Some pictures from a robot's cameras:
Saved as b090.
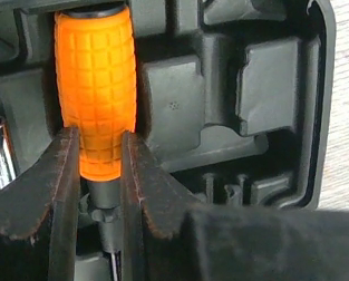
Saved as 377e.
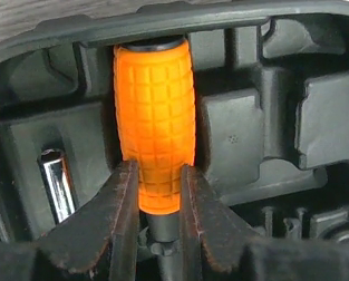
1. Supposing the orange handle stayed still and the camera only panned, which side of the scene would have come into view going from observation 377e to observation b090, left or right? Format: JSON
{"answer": "right"}
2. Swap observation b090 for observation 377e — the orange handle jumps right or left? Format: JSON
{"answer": "right"}
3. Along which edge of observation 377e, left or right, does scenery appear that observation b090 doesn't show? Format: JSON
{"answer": "left"}
